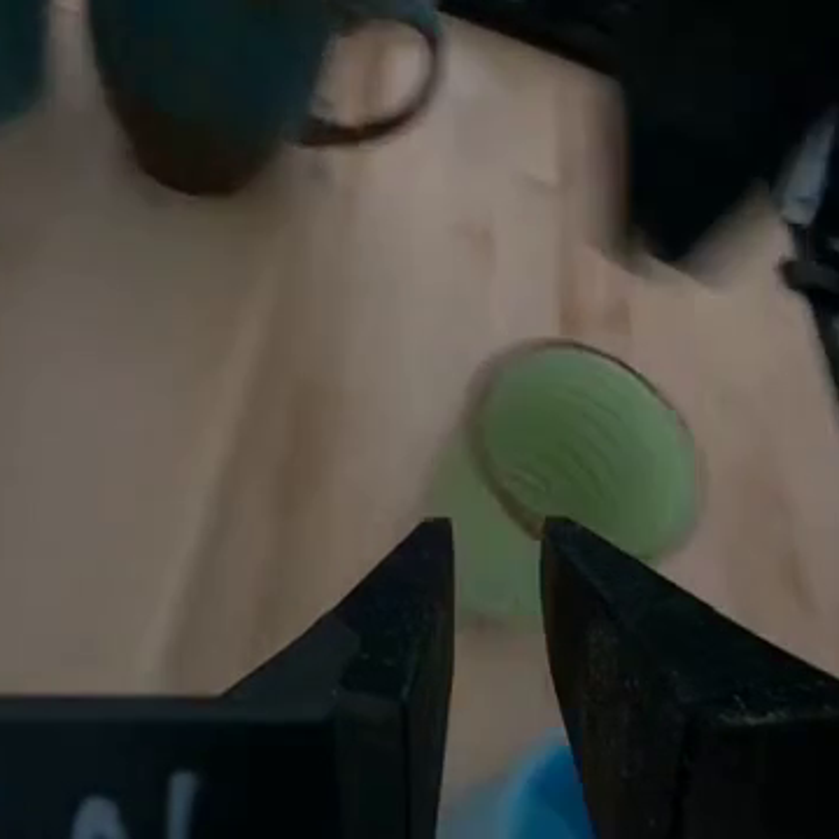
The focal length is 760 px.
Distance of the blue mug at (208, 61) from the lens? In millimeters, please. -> About 270 mm.
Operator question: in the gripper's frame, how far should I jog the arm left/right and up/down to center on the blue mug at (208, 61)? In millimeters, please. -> It's 94 mm left and 87 mm up in the gripper's frame.
